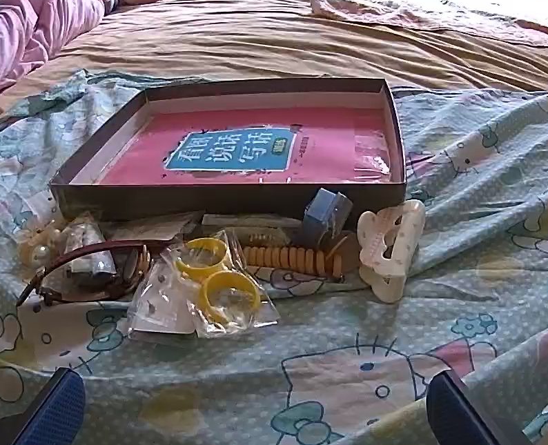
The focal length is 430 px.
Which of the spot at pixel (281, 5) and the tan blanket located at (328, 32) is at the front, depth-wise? tan blanket located at (328, 32)
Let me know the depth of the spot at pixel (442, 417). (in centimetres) 9.9
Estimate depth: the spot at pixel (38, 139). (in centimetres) 54.9
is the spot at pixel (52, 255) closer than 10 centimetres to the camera No.
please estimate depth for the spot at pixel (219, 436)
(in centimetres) 19.4
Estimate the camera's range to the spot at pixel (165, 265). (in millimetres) 280
